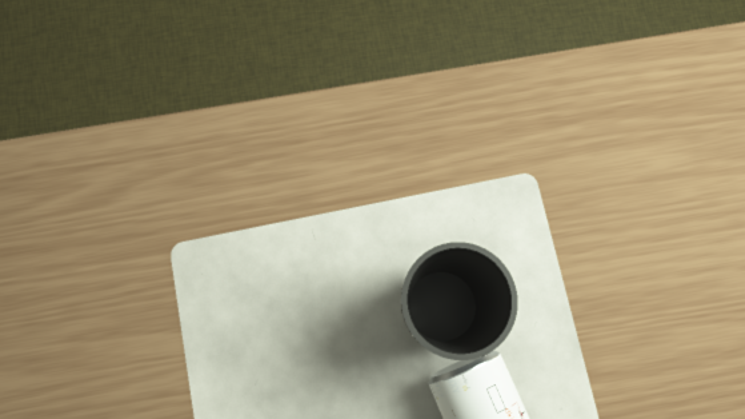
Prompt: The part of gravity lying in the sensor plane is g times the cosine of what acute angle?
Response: Approximately 80 deg

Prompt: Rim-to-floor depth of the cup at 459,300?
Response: Approximately 121 mm

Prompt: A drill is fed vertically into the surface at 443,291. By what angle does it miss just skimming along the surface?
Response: Approximately 90 deg

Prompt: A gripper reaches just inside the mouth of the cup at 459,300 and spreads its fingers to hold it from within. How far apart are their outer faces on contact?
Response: Approximately 77 mm

